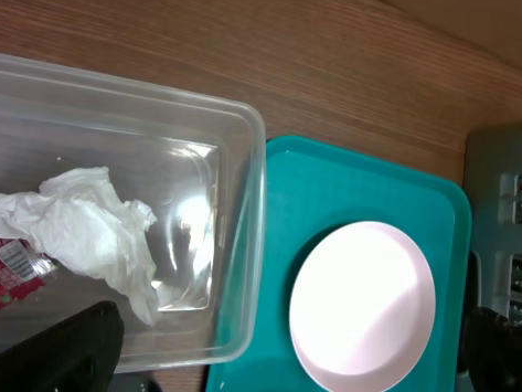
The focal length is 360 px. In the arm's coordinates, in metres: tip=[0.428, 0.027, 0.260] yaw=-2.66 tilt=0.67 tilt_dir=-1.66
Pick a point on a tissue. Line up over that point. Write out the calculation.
Tissue: pixel (74, 220)
Going straight down, the gripper lands at: (182, 253)
Gap right in the picture ~ -0.082 m
Gap up in the picture ~ 0.028 m
Picture right, in the arm's axes = (cos(yaw), sin(yaw)) = (cos(-2.66), sin(-2.66)) = (-0.886, -0.463)
Picture up, in the arm's axes = (-sin(yaw), cos(yaw)) = (0.463, -0.886)
Move = gap right * picture right + gap up * picture up = -0.082 * (-0.886, -0.463) + 0.028 * (0.463, -0.886) = (0.086, 0.013) m
Goal = tip + move = (0.428, 0.027) + (0.086, 0.013) = (0.514, 0.040) m
Length of the move = sqrt(0.086**2 + 0.013**2) = 0.087 m
Lined up before moving (within 0.02 m)? 0.087 >= 0.02, so no
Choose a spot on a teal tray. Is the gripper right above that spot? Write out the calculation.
Teal tray: pixel (333, 187)
Going straight down, the gripper lands at: (182, 253)
Gap right in the picture ~ 0.161 m
Gap up in the picture ~ 0.071 m
Picture right, in the arm's axes = (cos(yaw), sin(yaw)) = (cos(-2.66), sin(-2.66)) = (-0.886, -0.463)
Picture up, in the arm's axes = (-sin(yaw), cos(yaw)) = (0.463, -0.886)
Move = gap right * picture right + gap up * picture up = 0.161 * (-0.886, -0.463) + 0.071 * (0.463, -0.886) = (-0.110, -0.137) m
Goal = tip + move = (0.428, 0.027) + (-0.110, -0.137) = (0.318, -0.110) m
Length of the move = sqrt((-0.110)**2 + (-0.137)**2) = 0.176 m
Lined up (within 0.02 m)? 0.176 >= 0.02, so no
